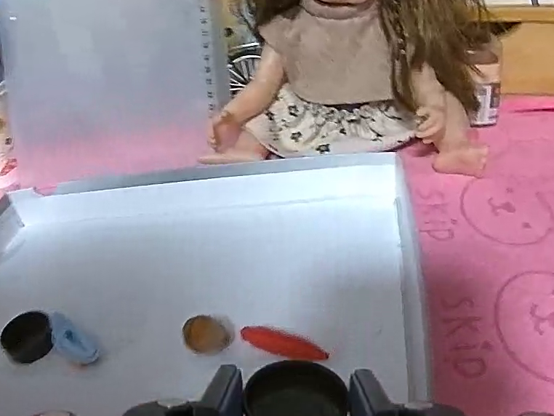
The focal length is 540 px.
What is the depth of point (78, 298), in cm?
31.5
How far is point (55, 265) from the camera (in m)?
0.346
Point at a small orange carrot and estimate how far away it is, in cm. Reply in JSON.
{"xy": [278, 342], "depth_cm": 25.7}
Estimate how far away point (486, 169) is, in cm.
37.5
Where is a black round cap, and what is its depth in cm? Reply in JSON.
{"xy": [28, 342], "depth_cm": 27.6}
